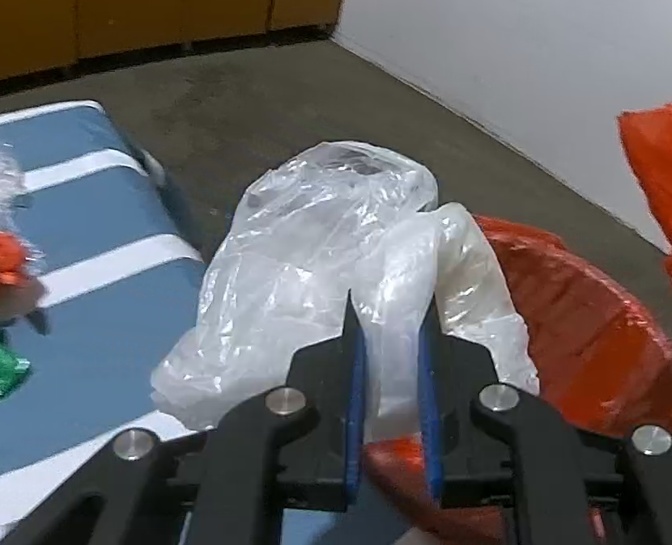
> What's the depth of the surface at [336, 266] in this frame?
The camera is 132 millimeters from the surface at [336, 266].
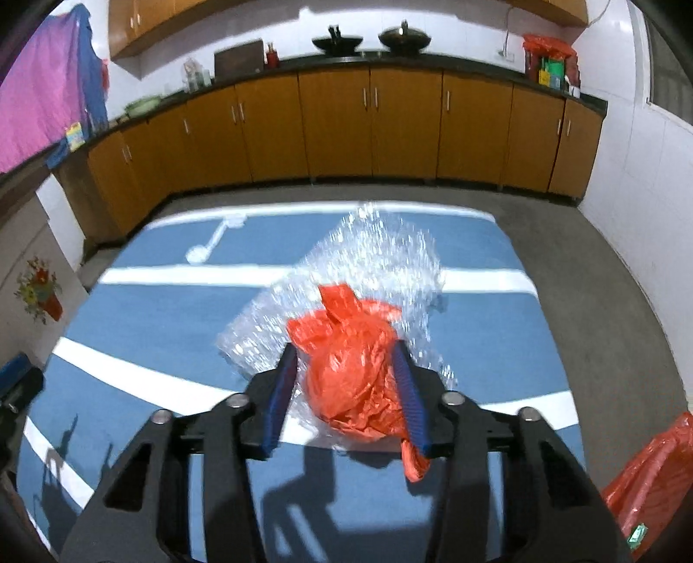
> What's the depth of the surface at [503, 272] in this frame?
The camera is 236 millimeters from the surface at [503, 272].
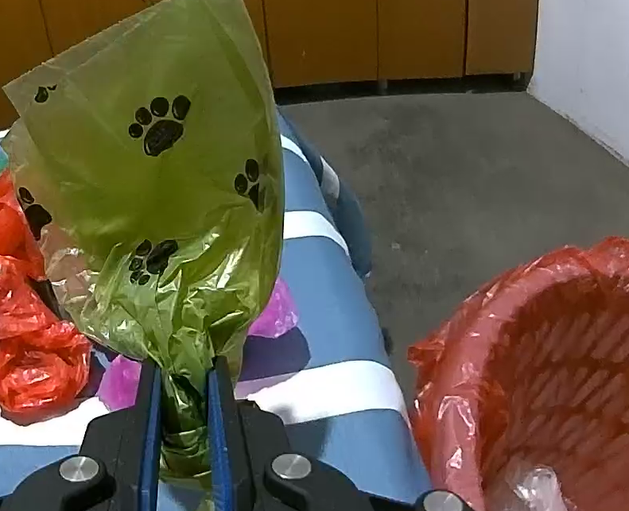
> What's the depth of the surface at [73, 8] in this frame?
The camera is 1360 millimeters from the surface at [73, 8].
